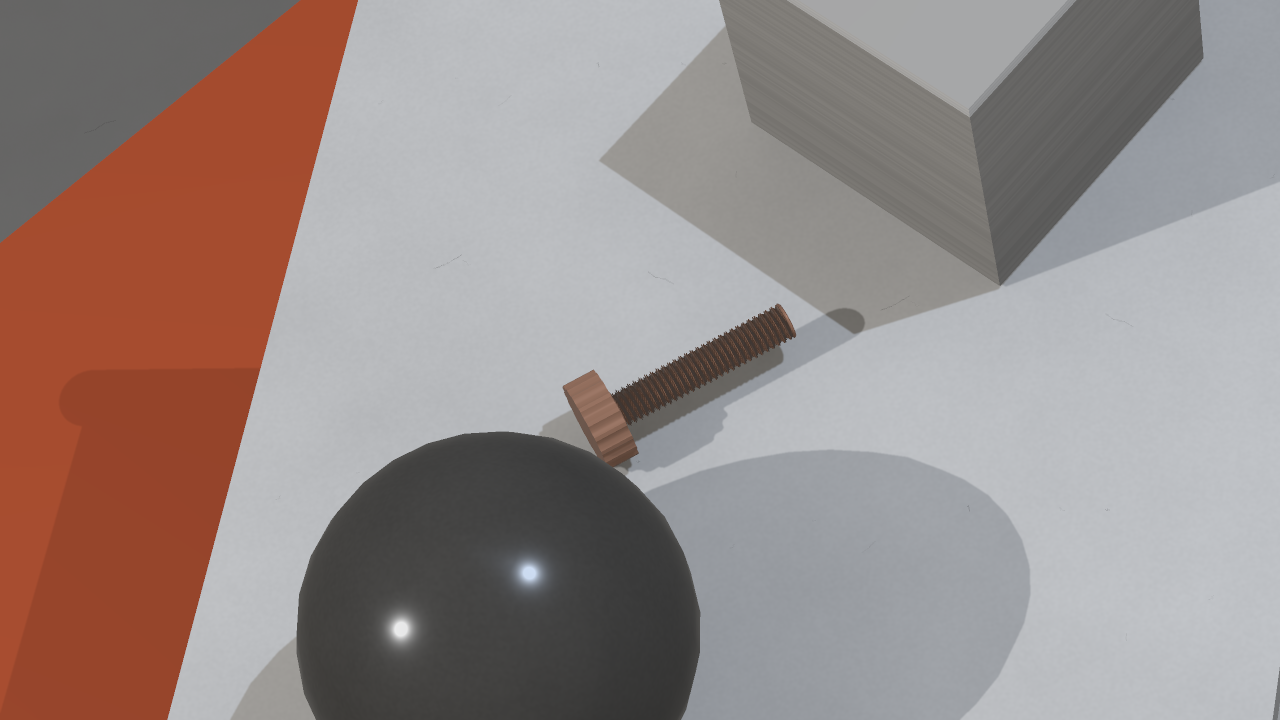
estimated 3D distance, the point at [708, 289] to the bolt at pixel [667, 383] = 24 mm
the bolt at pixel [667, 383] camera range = 622 mm
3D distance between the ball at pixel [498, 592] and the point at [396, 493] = 23 mm
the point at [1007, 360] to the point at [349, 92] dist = 118 mm
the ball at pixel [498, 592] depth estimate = 558 mm
